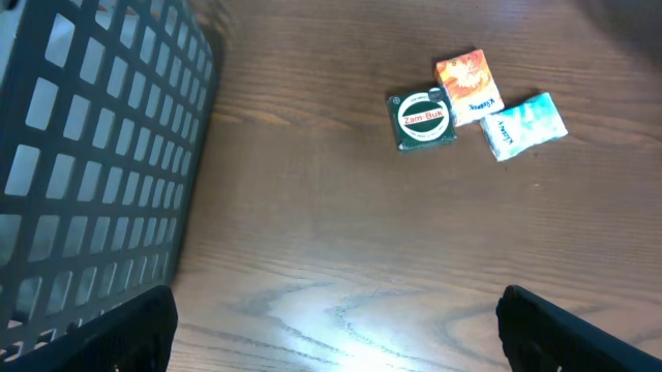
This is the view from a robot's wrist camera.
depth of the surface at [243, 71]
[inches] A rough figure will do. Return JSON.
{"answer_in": 16}
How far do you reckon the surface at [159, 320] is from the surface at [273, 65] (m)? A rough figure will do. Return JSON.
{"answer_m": 0.38}
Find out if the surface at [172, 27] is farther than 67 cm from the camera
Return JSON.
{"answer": false}
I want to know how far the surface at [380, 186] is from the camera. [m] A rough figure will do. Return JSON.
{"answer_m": 0.39}
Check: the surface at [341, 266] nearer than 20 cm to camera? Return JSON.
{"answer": false}
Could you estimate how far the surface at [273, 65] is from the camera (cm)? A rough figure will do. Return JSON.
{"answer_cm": 42}
